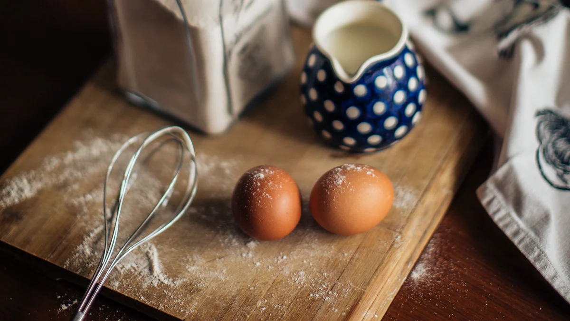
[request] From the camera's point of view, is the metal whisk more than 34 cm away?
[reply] Yes.
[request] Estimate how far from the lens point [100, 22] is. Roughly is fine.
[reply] 68 cm.
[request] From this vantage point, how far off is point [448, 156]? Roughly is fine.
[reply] 56 cm.
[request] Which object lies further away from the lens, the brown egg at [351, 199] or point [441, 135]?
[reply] Point [441, 135].
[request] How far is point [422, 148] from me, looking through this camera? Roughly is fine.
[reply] 56 cm.
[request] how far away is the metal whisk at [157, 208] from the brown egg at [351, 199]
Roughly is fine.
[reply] 14 cm.
